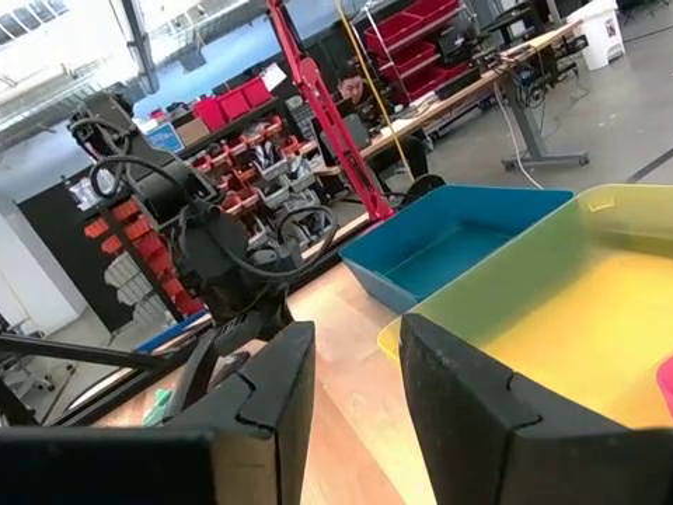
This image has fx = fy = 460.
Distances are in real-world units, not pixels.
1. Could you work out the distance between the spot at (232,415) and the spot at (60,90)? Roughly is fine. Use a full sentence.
The distance of the spot at (232,415) from the spot at (60,90) is about 5.3 m.
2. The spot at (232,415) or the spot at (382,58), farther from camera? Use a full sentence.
Checking the spot at (232,415) against the spot at (382,58), the farther from the camera turns out to be the spot at (382,58).
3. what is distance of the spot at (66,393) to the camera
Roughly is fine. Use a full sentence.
The depth of the spot at (66,393) is 3.9 m.
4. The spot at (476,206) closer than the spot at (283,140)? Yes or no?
Yes
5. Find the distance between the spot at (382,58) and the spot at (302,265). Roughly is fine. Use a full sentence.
Measured in 3D, the distance from the spot at (382,58) to the spot at (302,265) is 5.2 m.
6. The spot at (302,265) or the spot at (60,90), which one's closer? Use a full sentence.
In the comparison between the spot at (60,90) and the spot at (302,265), the closer to the camera is the spot at (302,265).
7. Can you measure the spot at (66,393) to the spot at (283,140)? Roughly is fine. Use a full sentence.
The estimated distance from the spot at (283,140) to the spot at (66,393) is 3.2 m.
